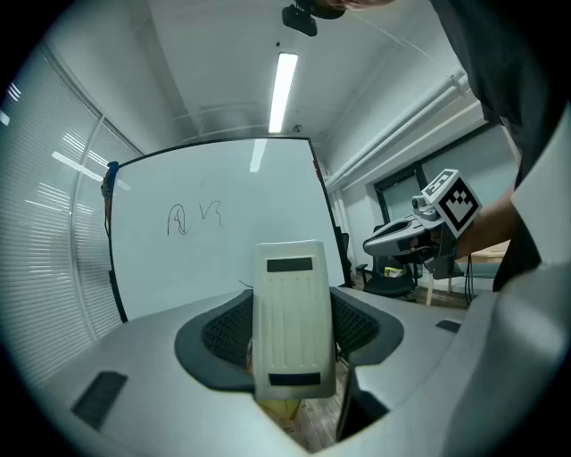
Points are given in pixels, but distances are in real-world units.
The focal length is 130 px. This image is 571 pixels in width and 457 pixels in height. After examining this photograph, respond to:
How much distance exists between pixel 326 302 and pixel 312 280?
0.017 metres

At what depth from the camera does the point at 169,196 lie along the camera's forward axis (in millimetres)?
503

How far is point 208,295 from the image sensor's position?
1.622 feet

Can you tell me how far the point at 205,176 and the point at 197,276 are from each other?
46.2 cm

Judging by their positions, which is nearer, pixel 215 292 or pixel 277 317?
pixel 277 317

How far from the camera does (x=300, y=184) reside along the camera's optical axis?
70.3 cm

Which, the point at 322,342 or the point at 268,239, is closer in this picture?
the point at 322,342

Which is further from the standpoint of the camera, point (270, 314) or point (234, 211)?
point (234, 211)

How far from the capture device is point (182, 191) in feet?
1.726

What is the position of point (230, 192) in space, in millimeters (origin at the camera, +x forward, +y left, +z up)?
(596, 263, 160)

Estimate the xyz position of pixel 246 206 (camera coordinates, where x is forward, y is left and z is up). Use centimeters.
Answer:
(60.7, 18.5, 9.2)

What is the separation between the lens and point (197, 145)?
1.885 ft

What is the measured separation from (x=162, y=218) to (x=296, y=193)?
2.164 ft

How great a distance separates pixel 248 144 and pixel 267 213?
414 mm

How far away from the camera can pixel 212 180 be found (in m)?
0.577

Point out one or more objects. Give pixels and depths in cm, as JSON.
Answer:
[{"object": "eraser", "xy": [292, 317], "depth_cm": 8.0}]

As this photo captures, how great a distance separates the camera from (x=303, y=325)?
77 millimetres

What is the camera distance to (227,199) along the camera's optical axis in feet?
1.925
